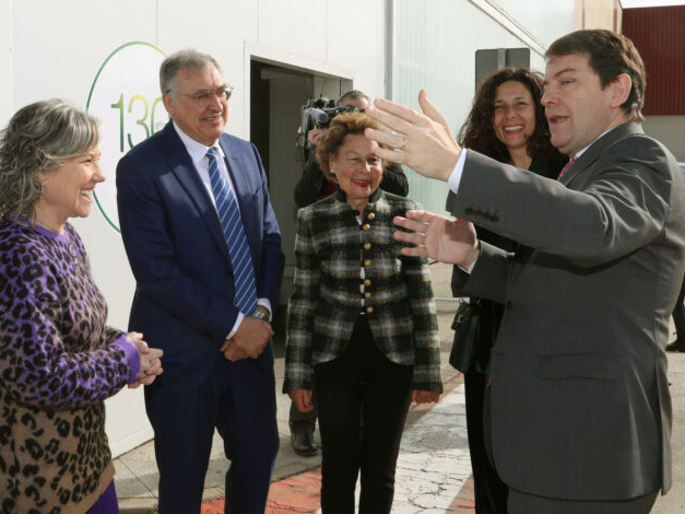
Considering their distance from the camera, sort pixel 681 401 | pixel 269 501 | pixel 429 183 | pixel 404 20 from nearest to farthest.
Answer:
pixel 269 501, pixel 681 401, pixel 404 20, pixel 429 183

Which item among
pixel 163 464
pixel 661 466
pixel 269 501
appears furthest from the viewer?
pixel 269 501

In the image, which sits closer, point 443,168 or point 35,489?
point 443,168

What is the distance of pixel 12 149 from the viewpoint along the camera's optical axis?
2219 mm

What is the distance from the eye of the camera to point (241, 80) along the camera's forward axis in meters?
6.02

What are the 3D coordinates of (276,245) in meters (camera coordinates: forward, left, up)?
(3.35, 0.28, 0.05)

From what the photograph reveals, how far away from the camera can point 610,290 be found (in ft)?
6.27

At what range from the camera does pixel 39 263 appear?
6.94ft

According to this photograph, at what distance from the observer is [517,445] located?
206 centimetres

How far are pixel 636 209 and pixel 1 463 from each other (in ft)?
5.75

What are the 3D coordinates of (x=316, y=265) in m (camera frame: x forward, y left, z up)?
(3.37, 0.11, -0.04)

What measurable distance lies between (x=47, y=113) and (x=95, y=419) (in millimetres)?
921

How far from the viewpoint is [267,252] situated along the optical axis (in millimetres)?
3311

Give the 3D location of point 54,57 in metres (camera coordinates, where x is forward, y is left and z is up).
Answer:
(4.26, 1.59, 1.10)

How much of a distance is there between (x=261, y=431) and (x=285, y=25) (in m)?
4.49

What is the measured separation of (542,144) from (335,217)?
3.06 ft

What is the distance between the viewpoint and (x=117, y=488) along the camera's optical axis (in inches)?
170

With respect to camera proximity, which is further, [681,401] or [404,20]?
[404,20]

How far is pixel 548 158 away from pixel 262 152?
253 inches

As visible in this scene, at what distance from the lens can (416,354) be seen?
3.33m

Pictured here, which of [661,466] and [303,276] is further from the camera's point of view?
[303,276]

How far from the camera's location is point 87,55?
4513 mm

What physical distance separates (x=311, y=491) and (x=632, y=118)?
3013 millimetres
